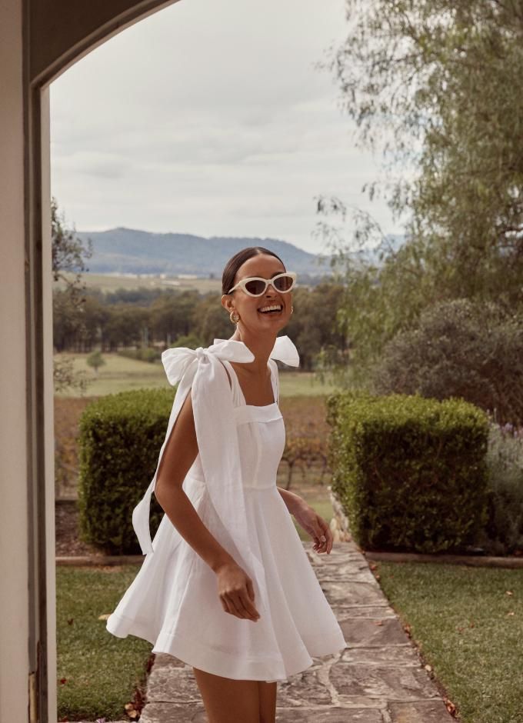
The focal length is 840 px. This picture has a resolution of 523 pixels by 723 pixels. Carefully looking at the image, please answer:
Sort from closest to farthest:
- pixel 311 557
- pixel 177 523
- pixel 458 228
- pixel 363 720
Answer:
1. pixel 177 523
2. pixel 363 720
3. pixel 311 557
4. pixel 458 228

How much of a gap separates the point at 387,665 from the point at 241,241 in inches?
424

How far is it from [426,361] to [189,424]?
23.0ft

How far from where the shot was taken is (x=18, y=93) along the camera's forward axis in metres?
2.45

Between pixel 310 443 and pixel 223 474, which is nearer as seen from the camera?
pixel 223 474

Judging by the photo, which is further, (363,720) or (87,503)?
(87,503)

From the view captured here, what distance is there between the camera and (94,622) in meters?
5.03

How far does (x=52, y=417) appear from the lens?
2.71 meters

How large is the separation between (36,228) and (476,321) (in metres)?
7.58

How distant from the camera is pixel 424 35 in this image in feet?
35.5

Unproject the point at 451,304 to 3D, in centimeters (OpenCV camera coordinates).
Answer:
(216, -65, 956)

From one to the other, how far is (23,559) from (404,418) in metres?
4.23

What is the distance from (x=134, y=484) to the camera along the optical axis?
641cm

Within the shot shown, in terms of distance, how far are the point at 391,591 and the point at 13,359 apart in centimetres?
376

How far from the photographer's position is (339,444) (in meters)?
7.49

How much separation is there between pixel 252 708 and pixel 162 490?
0.66 meters

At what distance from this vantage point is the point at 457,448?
6285 mm

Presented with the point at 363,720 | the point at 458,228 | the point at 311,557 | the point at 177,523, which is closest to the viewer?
the point at 177,523

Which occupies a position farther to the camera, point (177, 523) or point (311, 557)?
point (311, 557)

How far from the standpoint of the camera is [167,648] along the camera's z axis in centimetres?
222

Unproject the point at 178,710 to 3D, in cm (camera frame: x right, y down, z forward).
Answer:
(-36, 153, 368)

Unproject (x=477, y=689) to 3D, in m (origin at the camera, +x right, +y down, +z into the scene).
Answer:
(1.02, 1.56, 3.98)

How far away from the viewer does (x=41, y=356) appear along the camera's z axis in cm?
256
